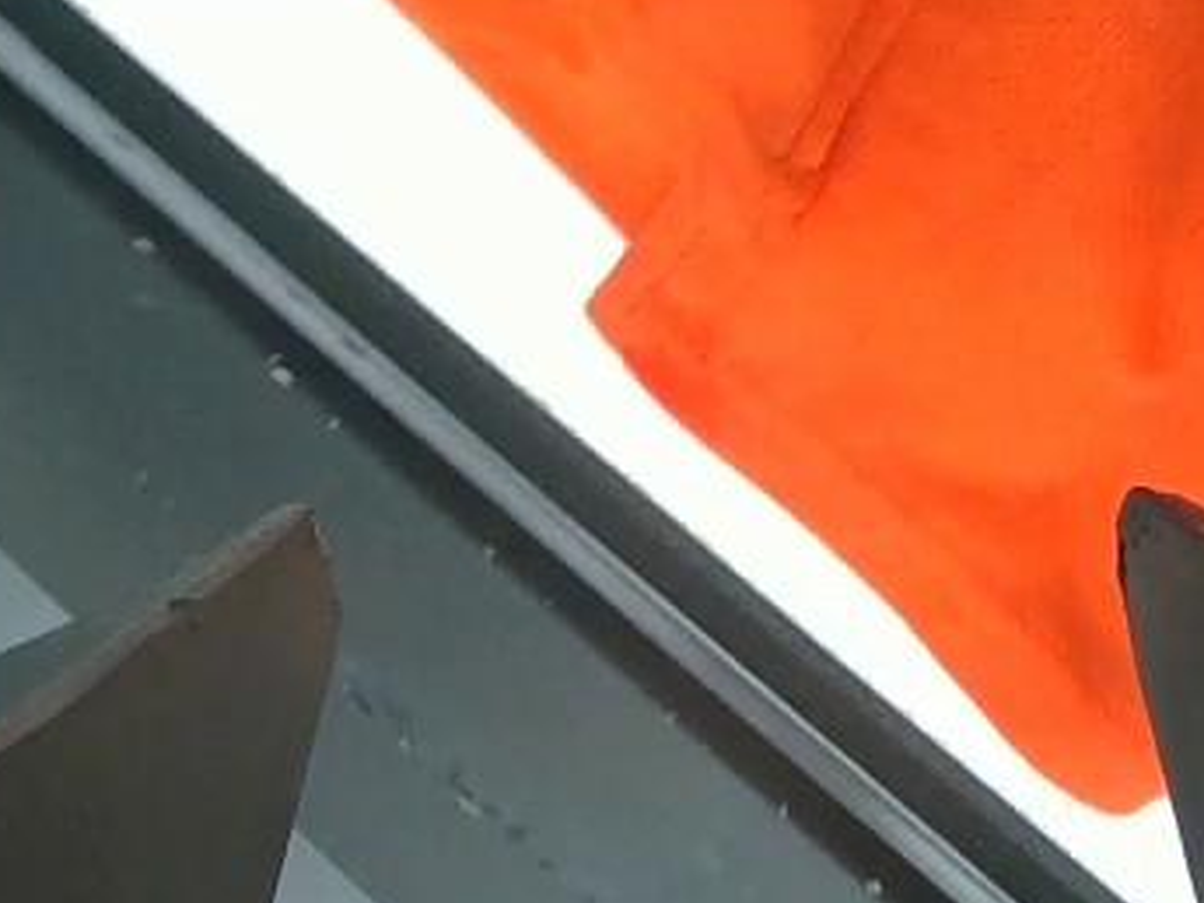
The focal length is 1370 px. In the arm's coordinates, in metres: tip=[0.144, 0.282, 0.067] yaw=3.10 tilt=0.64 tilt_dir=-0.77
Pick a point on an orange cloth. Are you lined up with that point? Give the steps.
Orange cloth: at (1198, 5)
Spot straight below the gripper: (909, 330)
Offset right in the picture ~ 0.032 m
Offset up in the picture ~ 0.048 m
Picture right, in the arm's axes = (cos(yaw), sin(yaw)) = (cos(3.10), sin(3.10)) = (-0.999, 0.042)
Picture up, in the arm's axes = (-sin(yaw), cos(yaw)) = (-0.042, -0.999)
Move = offset right * picture right + offset up * picture up = 0.032 * (-0.999, 0.042) + 0.048 * (-0.042, -0.999) = (-0.034, -0.047) m
Goal = tip + move = (0.144, 0.282) + (-0.034, -0.047) = (0.110, 0.235) m
Distance to move = sqrt((-0.034)**2 + (-0.047)**2) = 0.058 m
Lined up (within 0.02 m)? 0.058 >= 0.02, so no
